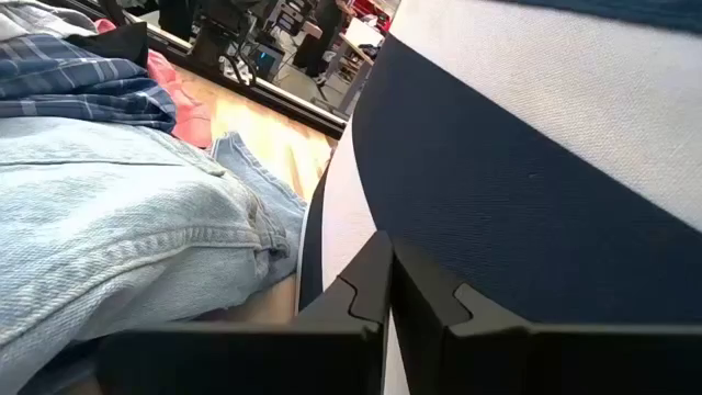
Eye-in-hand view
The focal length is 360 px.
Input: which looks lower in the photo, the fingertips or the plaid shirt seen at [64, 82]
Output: the fingertips
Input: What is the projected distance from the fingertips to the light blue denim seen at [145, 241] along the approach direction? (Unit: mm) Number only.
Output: 37
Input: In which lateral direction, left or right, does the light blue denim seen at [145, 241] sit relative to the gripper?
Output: left
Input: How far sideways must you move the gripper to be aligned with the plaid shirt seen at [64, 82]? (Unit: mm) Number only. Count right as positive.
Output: -187
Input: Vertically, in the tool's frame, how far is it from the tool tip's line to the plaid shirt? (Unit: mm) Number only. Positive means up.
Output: 46
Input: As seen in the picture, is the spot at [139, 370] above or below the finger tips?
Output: below
